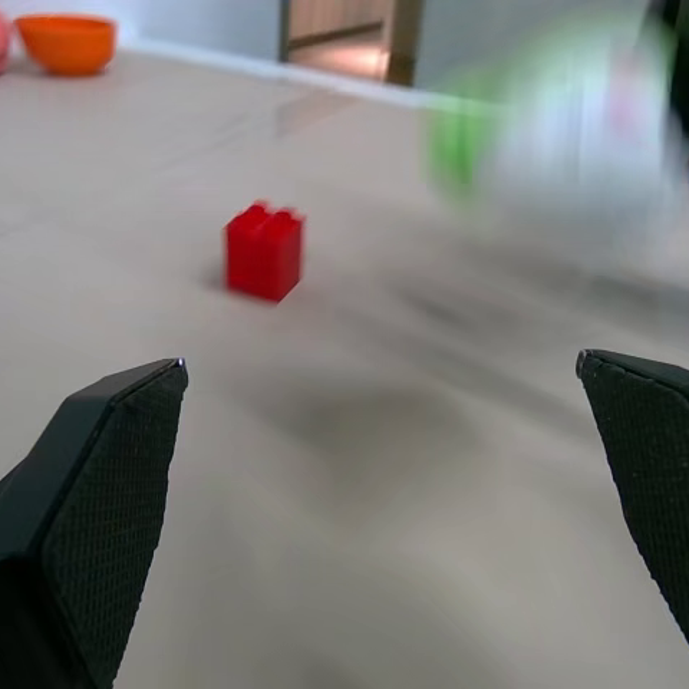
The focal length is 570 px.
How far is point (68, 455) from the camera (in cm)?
6.5
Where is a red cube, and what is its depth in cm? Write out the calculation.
Position in the image: (263, 253)
Endpoints: (261, 298), (265, 202)
Size in the image = √((265 - 261)² + (298 - 202)²) = 96 px
True size ≈ 4.9 cm
Distance from the camera = focal length · true size / size in the image = 570 · 4.9 / 96 = 29.1 cm
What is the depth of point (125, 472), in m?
0.07
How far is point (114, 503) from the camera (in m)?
0.07
